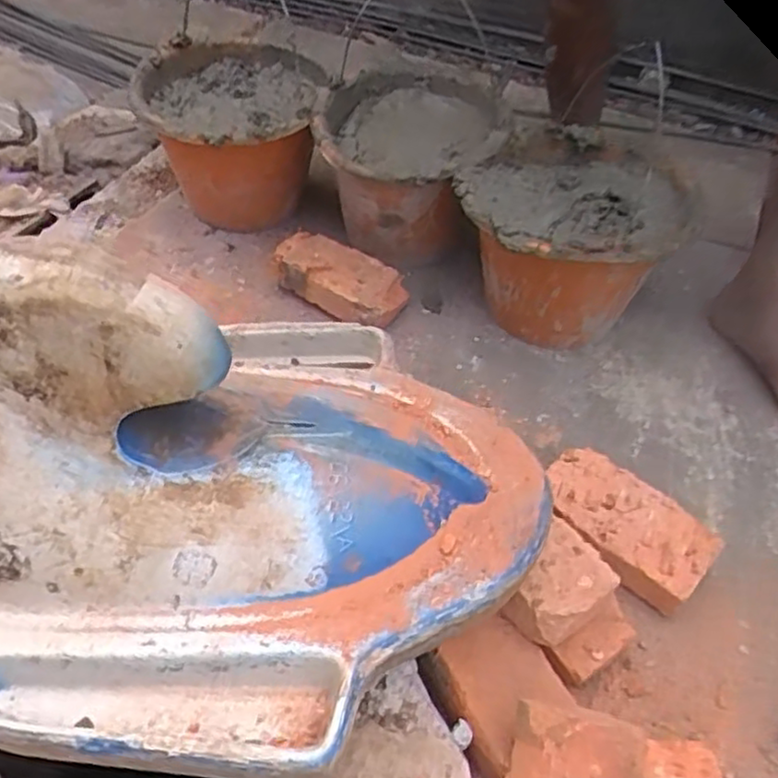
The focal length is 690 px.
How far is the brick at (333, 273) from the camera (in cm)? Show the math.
Edges: (276, 247), (401, 310)
True span ~ 17.0 cm
Span in the image = sqrt((401 - 276)**2 + (310 - 247)**2) = 140 px
Distance from the camera = focal length * true span / span in the image = 690 * 17.0 / 140 = 83.8 cm
